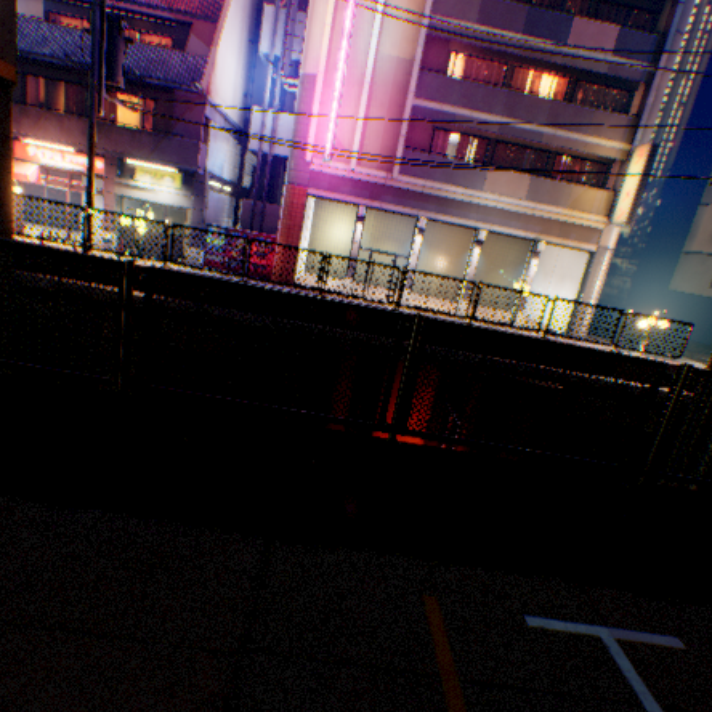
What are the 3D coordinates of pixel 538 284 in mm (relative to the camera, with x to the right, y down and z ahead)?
(10904, -4141, 31299)

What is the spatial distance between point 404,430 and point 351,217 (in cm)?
2844

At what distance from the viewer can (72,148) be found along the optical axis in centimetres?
2320

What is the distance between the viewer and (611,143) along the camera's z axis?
948 inches

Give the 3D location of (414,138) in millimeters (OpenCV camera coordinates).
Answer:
(2748, -10076, 25063)

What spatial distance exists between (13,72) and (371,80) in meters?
15.0

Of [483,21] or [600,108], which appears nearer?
[483,21]

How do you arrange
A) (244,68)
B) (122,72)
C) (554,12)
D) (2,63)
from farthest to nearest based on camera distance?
(244,68), (554,12), (122,72), (2,63)

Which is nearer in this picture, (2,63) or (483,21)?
(2,63)

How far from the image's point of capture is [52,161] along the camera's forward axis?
23980 millimetres

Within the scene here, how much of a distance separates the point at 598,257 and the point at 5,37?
78.0 feet

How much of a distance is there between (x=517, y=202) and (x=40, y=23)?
2198cm

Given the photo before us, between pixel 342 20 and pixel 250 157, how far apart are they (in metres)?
13.0

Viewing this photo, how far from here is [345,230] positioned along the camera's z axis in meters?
32.1

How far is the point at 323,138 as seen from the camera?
23.9 m

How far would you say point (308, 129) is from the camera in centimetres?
2379

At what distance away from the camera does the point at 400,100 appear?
23640 mm

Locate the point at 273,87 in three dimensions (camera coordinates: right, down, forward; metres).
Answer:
(-5.16, -16.61, 33.54)

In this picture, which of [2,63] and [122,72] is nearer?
[2,63]

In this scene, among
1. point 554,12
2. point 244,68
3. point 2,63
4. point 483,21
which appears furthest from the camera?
point 244,68

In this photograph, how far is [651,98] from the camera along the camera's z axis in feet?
77.3

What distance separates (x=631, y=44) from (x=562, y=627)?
26508 millimetres

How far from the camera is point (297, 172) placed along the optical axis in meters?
24.2
